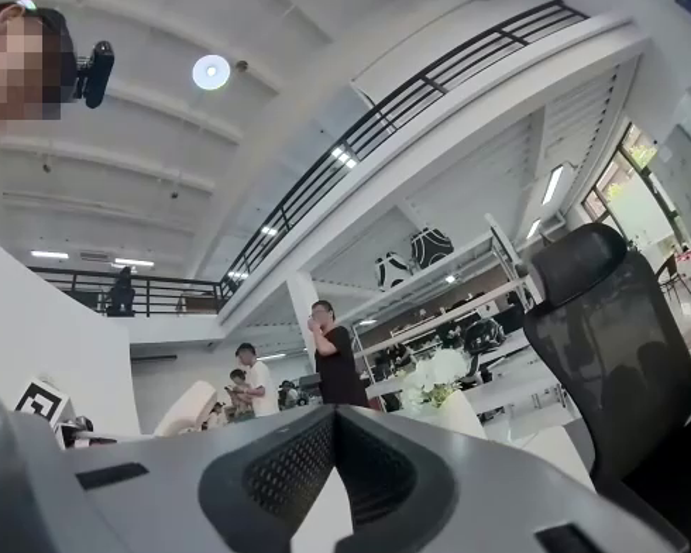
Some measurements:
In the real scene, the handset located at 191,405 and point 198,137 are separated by 5.77 metres, point to point.
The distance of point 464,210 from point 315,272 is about 2.53 metres.
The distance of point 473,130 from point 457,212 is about 1.65 metres.
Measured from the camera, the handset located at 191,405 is 0.19 metres away.
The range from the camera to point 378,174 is 1.99 metres.
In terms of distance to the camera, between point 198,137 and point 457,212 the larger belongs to point 198,137.
